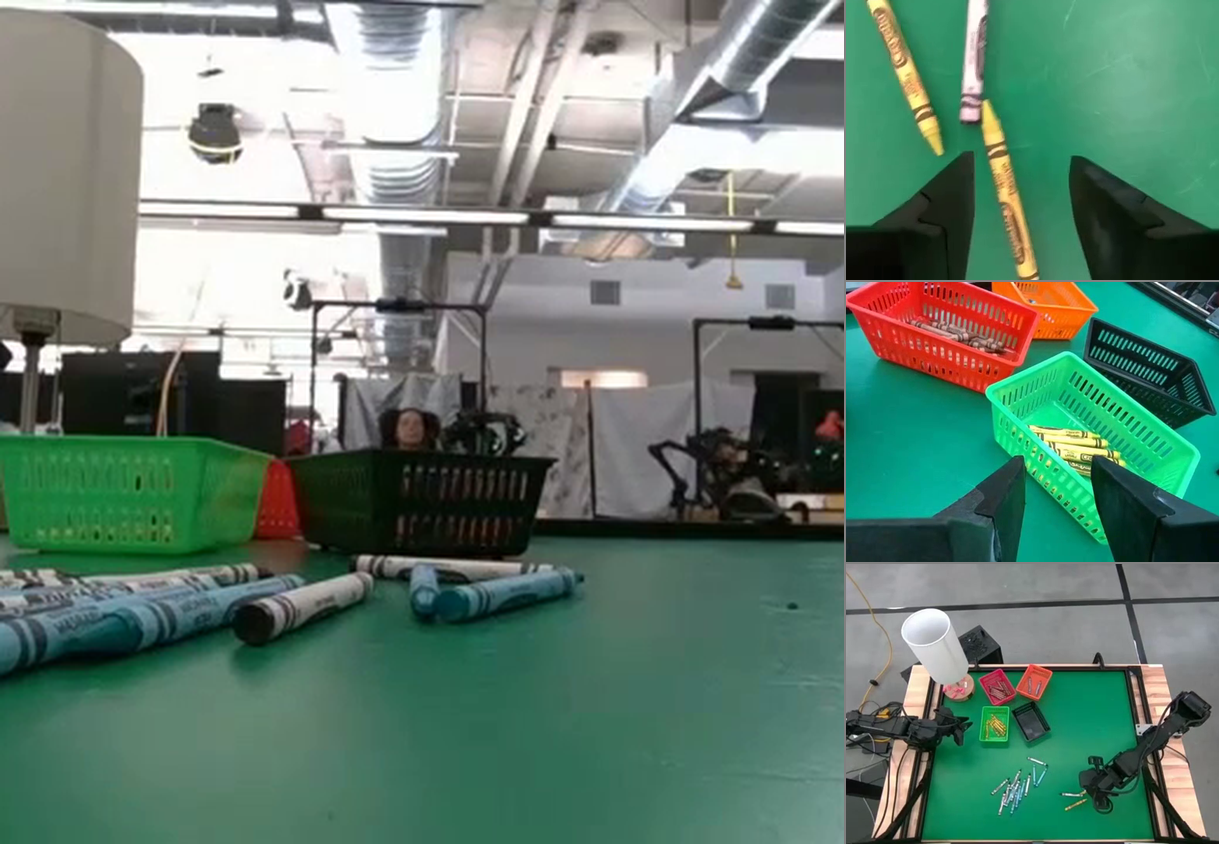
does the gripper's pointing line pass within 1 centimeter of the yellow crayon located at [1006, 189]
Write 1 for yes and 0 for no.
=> 0
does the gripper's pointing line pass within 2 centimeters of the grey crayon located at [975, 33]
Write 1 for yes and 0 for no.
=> 0
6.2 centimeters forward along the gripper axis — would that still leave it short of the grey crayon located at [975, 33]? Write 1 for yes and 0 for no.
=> 0
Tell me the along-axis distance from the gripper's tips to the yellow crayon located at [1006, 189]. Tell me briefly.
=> 1.8 centimeters ahead.
